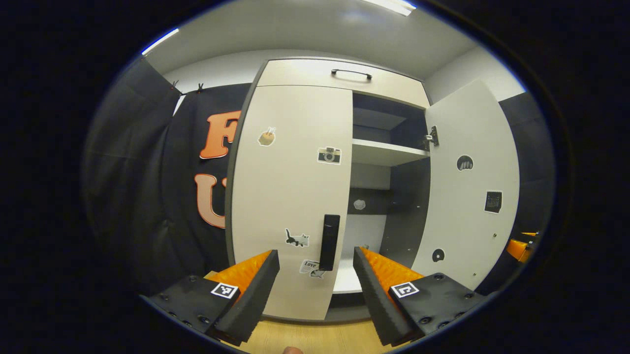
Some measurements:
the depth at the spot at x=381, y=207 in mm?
610 mm.
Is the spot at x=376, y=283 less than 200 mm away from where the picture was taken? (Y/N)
Y.
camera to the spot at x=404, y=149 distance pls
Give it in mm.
373 mm.
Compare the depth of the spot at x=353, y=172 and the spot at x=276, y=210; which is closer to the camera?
The spot at x=276, y=210.
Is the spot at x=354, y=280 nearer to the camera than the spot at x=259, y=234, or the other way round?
The spot at x=259, y=234.
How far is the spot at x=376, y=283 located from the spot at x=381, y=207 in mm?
588 mm.
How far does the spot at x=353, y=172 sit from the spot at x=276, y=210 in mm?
396 mm.
